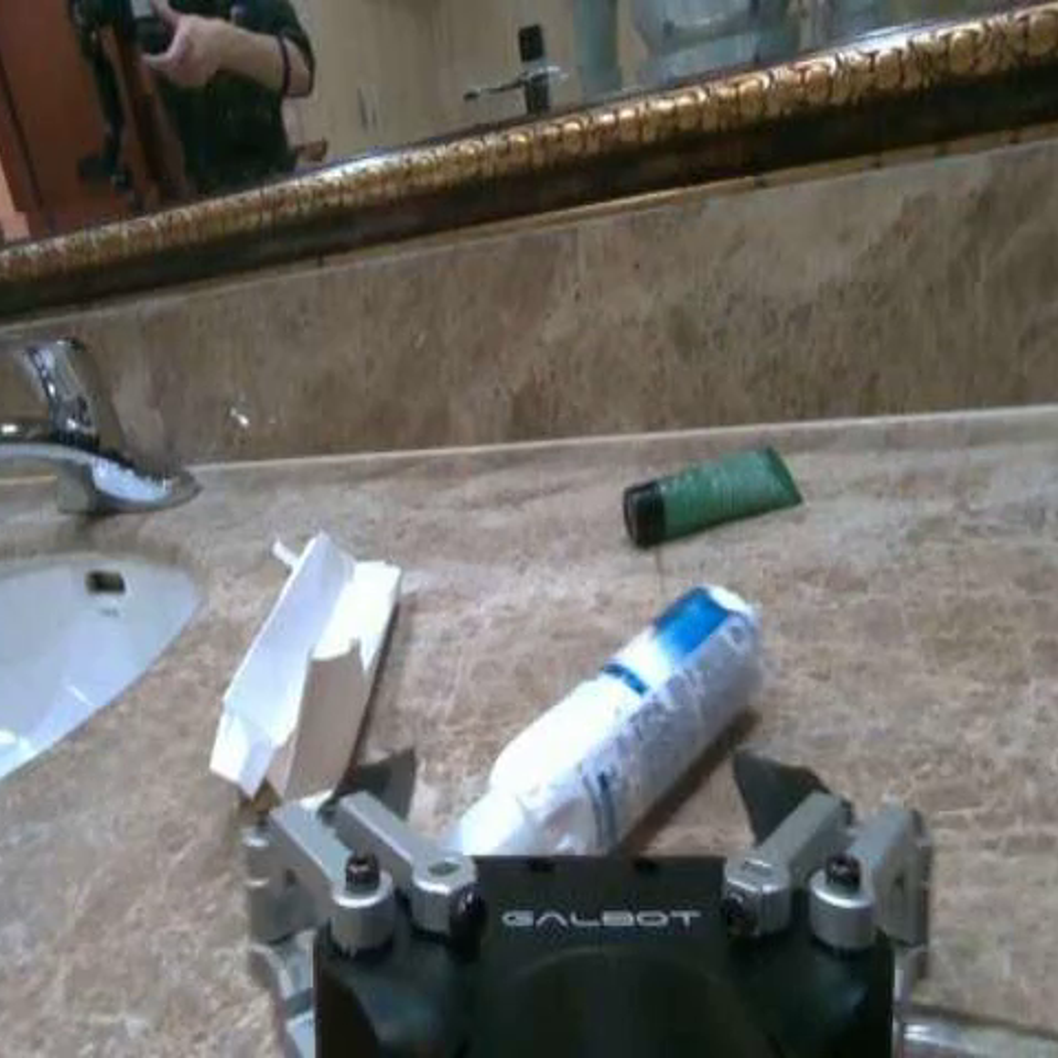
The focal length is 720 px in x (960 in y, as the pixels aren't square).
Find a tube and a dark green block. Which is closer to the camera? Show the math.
Tube: pixel (611, 726), depth ≈ 22.5 cm
Dark green block: pixel (710, 494), depth ≈ 40.0 cm
Depths: 22.5 < 40.0
Closer: tube
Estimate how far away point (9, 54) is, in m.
2.195
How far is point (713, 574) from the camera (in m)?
0.366
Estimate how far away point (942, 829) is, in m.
0.222
